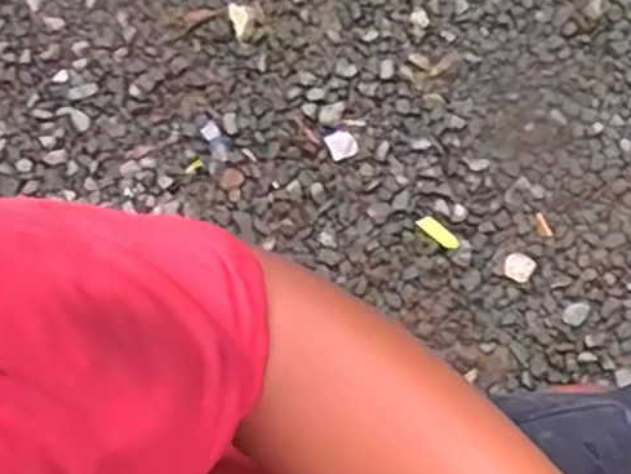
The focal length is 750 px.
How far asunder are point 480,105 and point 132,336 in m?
0.800

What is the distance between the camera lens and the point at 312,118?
0.992m

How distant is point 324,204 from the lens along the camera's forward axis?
3.193 ft

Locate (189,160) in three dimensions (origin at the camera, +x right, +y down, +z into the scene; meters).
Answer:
(-0.156, -0.099, 1.016)

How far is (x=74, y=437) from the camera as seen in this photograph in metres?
0.208

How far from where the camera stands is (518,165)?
0.939 m

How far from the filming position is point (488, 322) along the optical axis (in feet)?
2.961

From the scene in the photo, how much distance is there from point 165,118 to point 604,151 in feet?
1.899

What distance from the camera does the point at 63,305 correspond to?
24.3cm

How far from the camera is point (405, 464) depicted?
31.9 centimetres

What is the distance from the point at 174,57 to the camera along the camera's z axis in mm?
1053

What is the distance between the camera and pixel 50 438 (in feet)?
0.659

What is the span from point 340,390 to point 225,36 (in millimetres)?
809

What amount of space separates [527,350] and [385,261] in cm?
20.8

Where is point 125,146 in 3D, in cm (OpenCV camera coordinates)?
(-23.7, -11.8, 103.0)

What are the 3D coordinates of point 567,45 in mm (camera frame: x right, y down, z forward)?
(343, -259, 970)

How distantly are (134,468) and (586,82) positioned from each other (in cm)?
87.7
